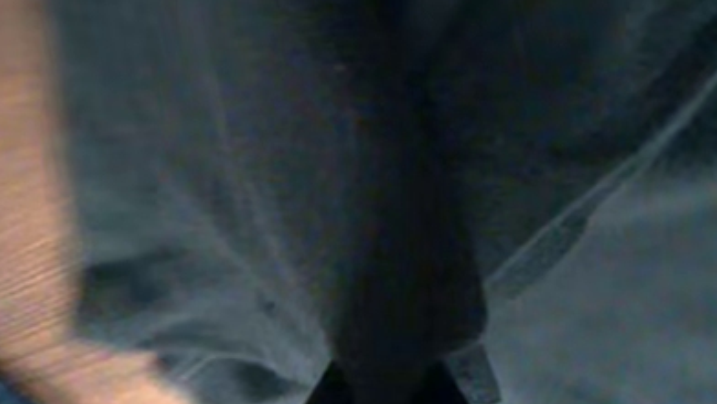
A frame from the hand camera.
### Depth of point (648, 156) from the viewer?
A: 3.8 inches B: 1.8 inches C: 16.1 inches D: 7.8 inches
A: 3.8 inches

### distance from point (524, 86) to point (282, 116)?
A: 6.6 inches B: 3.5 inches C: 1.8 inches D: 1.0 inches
C: 1.8 inches

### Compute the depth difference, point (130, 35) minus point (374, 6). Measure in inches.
0.9 inches.

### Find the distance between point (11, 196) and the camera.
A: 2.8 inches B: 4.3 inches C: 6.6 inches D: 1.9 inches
C: 6.6 inches

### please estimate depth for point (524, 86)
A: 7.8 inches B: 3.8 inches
B: 3.8 inches

